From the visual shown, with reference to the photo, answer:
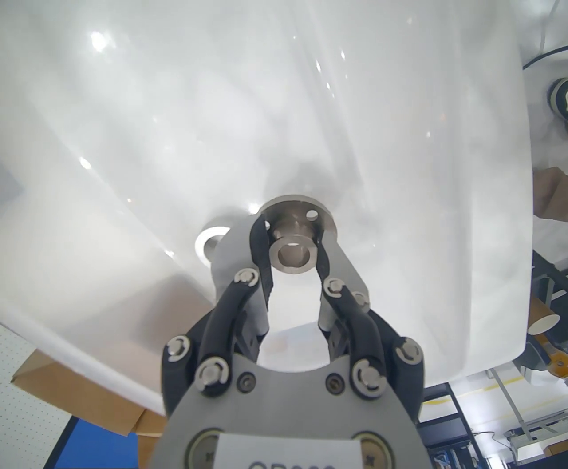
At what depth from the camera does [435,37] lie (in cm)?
10.4

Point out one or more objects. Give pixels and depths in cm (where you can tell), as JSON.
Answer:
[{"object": "flanged metal bushing", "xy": [292, 268], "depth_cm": 14.0}, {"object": "plain metal ring", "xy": [202, 241]}]

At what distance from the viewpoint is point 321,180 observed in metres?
0.149

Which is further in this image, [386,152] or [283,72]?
[386,152]

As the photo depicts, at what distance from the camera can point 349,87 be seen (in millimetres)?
119

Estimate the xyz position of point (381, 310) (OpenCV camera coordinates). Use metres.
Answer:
(0.108, 0.080, 0.225)

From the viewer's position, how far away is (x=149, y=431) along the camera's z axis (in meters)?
0.313

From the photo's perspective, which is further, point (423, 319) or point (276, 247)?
point (423, 319)

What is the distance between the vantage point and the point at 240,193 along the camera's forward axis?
0.155 meters

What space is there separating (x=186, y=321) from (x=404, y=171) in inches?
8.28

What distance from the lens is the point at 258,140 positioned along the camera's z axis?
13.6 cm

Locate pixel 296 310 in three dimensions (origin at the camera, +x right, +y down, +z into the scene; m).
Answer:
(0.016, 0.079, 0.225)

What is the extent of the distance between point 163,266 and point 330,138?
0.173 meters

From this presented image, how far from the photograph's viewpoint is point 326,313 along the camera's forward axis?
91mm

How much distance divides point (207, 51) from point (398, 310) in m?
0.272

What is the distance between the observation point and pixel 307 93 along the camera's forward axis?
0.121 meters

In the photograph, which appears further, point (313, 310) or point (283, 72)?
point (313, 310)

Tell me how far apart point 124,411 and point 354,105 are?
53.9cm
